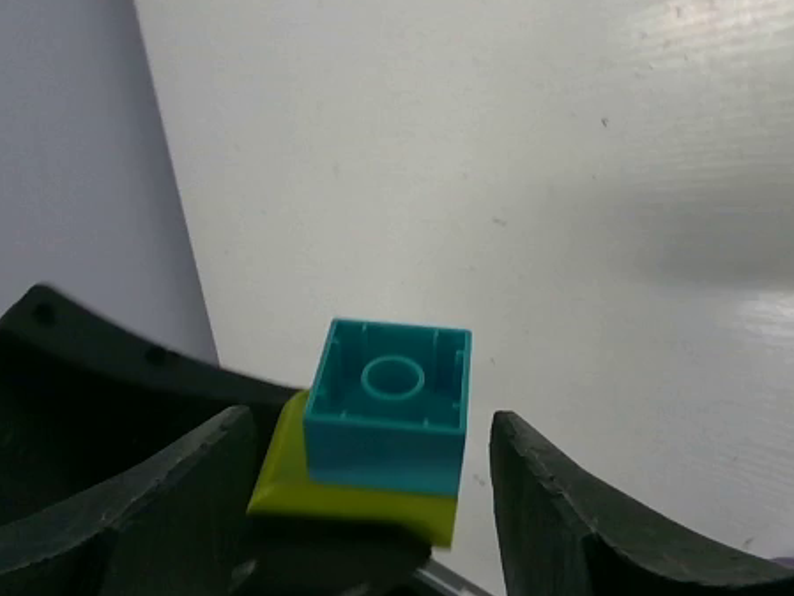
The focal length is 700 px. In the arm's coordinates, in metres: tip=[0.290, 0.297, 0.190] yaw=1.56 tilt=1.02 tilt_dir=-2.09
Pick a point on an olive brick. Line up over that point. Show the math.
Olive brick: at (331, 489)
Spot straight below the gripper: (787, 272)
Error right in the image ≈ 0.002 m
Error up in the image ≈ -0.011 m
Image right, in the arm's axes = (cos(yaw), sin(yaw)) = (cos(1.56), sin(1.56)) = (0.011, 1.000)
Image up, in the arm's axes = (-sin(yaw), cos(yaw)) = (-1.000, 0.011)
Move = error right · image right + error up · image up = 0.002 · (0.011, 1.000) + (-0.011) · (-1.000, 0.011) = (0.011, 0.002) m
Goal = tip + move = (0.290, 0.297) + (0.011, 0.002) = (0.301, 0.299) m
Length of the move = √(0.011² + 0.002²) = 0.011 m
Lined up already (within 0.02 m)? 0.011 < 0.02, so yes
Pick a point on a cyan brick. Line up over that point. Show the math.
Cyan brick: at (384, 402)
Spot straight below the gripper: (787, 272)
Error right in the image ≈ 0.007 m (measured in the arm's xy plane; from this camera angle, the point appears left of the landing spot)
Error up in the image ≈ 0.009 m (measured in the arm's xy plane; from this camera angle, the point appears below the landing spot)
Image right, in the arm's axes = (cos(yaw), sin(yaw)) = (cos(1.56), sin(1.56)) = (0.011, 1.000)
Image up, in the arm's axes = (-sin(yaw), cos(yaw)) = (-1.000, 0.011)
Move = error right · image right + error up · image up = 0.007 · (0.011, 1.000) + 0.009 · (-1.000, 0.011) = (-0.009, 0.007) m
Goal = tip + move = (0.290, 0.297) + (-0.009, 0.007) = (0.281, 0.304) m
Length of the move = √((-0.009)² + 0.007²) = 0.011 m
Lined up already (within 0.02 m)? 0.011 < 0.02, so yes
